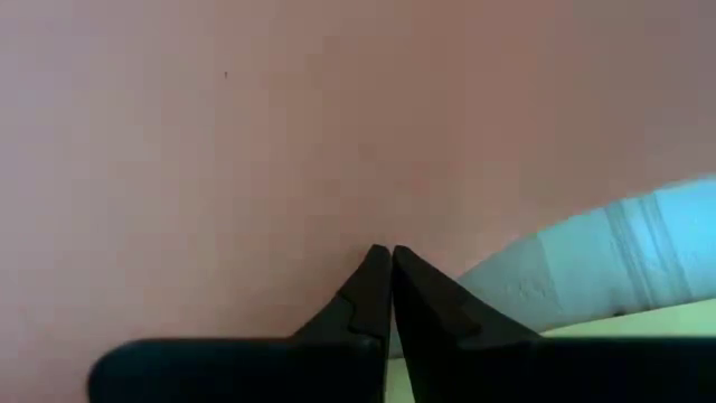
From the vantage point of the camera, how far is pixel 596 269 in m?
0.126

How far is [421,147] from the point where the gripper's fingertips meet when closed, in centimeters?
3.7

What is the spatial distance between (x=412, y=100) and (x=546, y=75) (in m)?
0.070

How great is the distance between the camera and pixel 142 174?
0.305 feet

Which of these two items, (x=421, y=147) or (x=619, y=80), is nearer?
(x=421, y=147)

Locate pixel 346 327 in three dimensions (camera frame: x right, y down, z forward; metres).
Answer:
(-0.002, 0.020, 0.060)

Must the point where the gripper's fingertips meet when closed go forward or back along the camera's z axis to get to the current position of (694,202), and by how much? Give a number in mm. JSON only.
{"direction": "forward", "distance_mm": 28}

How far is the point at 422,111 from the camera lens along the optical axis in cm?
11.2

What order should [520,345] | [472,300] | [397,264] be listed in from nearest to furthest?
[520,345] → [472,300] → [397,264]

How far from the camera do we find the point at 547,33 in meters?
0.145

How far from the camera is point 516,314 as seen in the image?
4.59 inches

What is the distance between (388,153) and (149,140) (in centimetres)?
6.5

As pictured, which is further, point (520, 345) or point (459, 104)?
point (459, 104)

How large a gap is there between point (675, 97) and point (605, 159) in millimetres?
44

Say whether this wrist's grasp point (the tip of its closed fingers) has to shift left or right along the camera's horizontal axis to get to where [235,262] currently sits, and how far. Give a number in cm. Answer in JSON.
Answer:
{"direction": "left", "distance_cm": 4.4}

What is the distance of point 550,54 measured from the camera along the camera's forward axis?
0.145 metres

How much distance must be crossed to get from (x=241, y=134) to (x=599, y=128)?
137 mm

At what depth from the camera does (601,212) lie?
5.10 inches

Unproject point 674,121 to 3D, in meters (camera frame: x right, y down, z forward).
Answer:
(0.118, -0.031, 0.135)

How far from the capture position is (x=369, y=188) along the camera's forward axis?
105 millimetres

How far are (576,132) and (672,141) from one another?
0.103ft

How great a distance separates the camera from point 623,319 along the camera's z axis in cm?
12.0

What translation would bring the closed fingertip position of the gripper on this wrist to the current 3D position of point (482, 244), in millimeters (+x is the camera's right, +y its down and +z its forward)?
(27, -7, 0)

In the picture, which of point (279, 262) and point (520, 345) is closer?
point (520, 345)

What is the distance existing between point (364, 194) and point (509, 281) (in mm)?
57

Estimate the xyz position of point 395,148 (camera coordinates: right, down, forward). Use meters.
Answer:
(0.010, -0.017, 0.108)

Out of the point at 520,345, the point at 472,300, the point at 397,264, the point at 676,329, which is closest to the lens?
the point at 520,345
